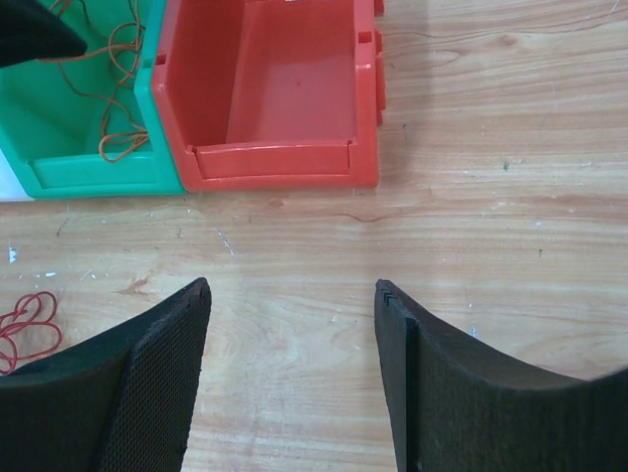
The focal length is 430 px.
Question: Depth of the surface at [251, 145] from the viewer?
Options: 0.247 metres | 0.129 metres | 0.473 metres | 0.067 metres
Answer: 0.247 metres

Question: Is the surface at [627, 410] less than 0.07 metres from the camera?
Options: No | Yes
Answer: Yes

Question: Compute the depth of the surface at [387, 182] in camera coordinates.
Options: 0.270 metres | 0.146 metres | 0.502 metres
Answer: 0.270 metres

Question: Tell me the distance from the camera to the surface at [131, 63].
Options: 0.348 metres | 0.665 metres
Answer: 0.348 metres

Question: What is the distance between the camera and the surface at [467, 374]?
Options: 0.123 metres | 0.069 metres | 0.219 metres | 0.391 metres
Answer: 0.069 metres

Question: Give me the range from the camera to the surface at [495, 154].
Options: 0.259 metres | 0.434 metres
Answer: 0.259 metres

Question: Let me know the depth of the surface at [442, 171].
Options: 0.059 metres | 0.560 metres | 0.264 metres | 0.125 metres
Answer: 0.264 metres

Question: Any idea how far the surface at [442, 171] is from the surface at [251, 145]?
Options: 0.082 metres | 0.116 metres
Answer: 0.116 metres

